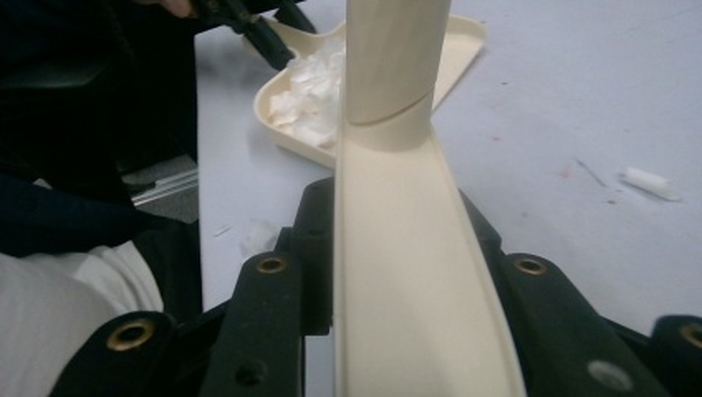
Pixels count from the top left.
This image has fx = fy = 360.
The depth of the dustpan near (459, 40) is 30.0 centimeters.
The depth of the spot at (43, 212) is 25.9 centimeters.
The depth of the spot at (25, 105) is 29.0 centimeters.
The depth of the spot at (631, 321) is 13.6 centimeters.
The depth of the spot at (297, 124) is 24.7 centimeters.
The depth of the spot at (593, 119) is 21.5 centimeters.
